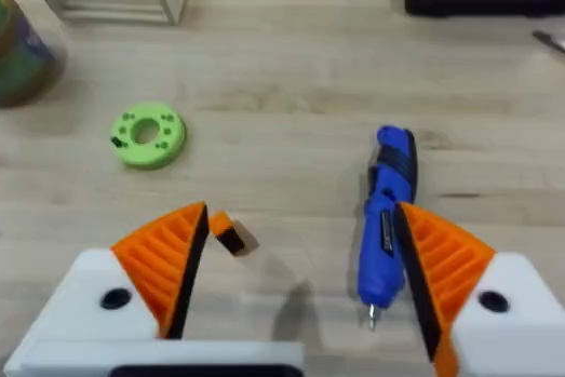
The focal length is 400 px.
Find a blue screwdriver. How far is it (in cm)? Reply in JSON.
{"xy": [392, 177], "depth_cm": 43.5}
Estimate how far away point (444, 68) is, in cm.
52.7
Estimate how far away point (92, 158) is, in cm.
50.5
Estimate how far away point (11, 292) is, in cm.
44.8
